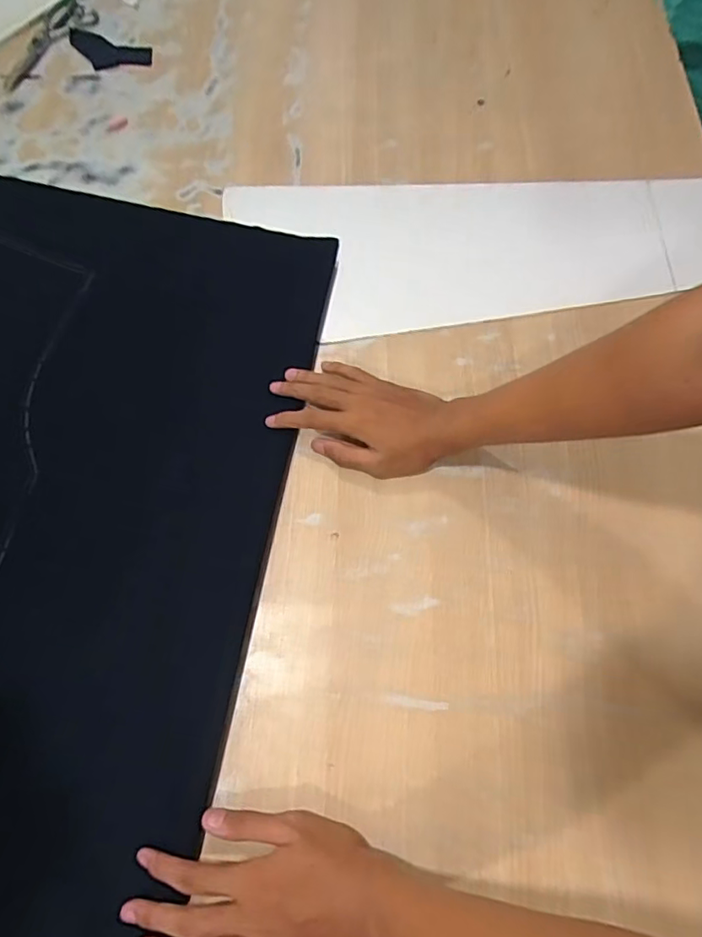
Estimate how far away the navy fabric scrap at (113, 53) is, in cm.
84.7
